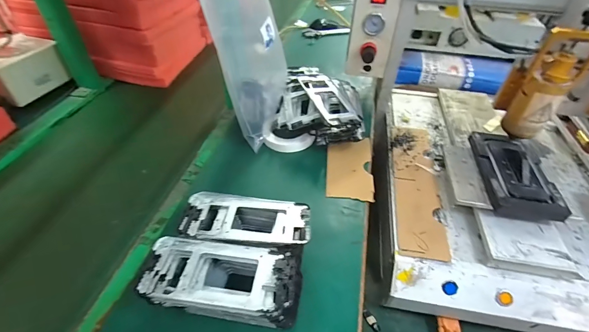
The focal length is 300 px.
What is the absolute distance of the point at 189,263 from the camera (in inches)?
13.91

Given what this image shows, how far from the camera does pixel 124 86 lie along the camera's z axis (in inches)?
32.81

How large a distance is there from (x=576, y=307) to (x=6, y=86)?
44.72 inches

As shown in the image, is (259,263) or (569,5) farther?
(569,5)

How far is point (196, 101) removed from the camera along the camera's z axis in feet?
2.51

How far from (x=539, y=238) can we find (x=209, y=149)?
59.9 cm

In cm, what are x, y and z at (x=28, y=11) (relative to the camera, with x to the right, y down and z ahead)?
(-63.6, -36.9, 74.2)

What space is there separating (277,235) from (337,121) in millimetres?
258

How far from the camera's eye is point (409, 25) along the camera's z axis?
1.20 metres

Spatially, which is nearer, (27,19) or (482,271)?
(482,271)

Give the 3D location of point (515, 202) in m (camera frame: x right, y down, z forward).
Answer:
(0.363, 0.060, 0.494)

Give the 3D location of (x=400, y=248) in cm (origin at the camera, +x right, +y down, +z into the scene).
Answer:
(17.1, 13.3, 48.8)

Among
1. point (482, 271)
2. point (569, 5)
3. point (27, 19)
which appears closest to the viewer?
point (482, 271)

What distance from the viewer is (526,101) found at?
522 mm

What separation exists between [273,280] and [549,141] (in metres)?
0.73

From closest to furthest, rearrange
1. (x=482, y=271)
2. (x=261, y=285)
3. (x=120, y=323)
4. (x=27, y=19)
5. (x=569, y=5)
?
(x=261, y=285) → (x=120, y=323) → (x=482, y=271) → (x=569, y=5) → (x=27, y=19)

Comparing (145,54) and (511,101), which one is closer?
(511,101)

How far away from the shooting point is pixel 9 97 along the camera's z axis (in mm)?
684

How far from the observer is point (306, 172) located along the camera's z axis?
0.58 meters

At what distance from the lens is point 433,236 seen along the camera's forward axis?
501mm

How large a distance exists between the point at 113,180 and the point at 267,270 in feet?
1.33

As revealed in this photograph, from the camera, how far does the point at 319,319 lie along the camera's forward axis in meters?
0.39

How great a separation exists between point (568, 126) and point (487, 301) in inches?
20.23
